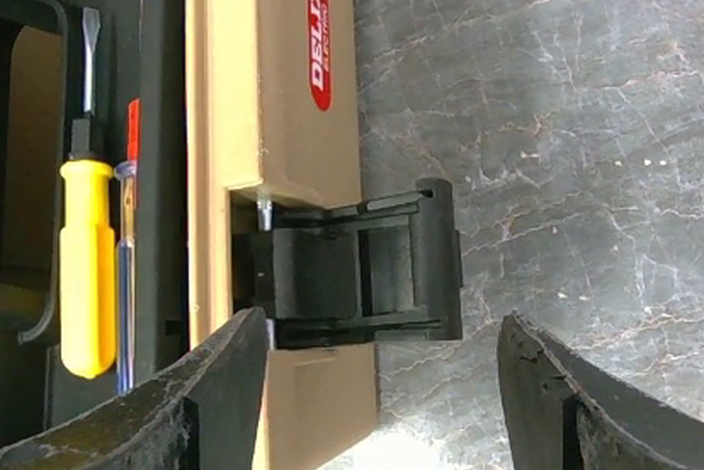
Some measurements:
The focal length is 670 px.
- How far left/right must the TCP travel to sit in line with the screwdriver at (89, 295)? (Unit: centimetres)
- 11.0 cm left.
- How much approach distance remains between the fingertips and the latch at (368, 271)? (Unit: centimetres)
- 6.0 cm or so.
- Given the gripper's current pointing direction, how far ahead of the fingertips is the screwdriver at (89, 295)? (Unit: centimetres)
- It's 6.4 cm.
